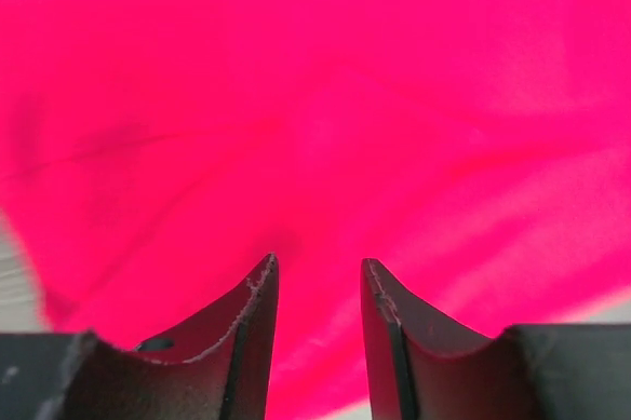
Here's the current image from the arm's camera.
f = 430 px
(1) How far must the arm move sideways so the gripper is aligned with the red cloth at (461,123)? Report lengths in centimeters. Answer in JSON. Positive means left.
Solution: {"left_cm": -7.3}
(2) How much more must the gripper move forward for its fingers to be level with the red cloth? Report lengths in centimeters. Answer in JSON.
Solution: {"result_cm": 9.9}
